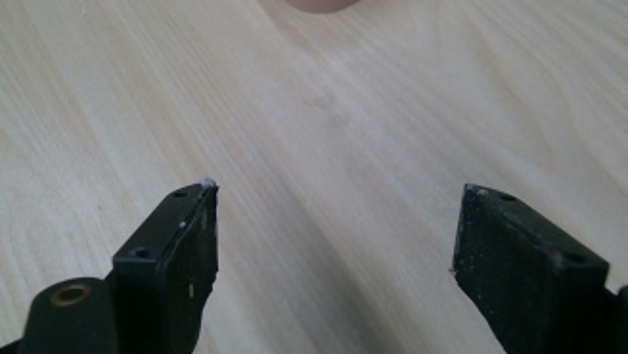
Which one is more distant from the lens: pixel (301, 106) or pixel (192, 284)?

pixel (301, 106)

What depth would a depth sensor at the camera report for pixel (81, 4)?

18.4 cm

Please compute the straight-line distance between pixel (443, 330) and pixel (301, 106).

9.4 cm

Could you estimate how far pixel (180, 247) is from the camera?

7.2 cm

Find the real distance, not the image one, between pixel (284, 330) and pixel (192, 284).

6.7 cm

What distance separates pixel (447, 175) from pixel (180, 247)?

10.7 cm

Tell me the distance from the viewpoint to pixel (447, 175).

15.1 cm

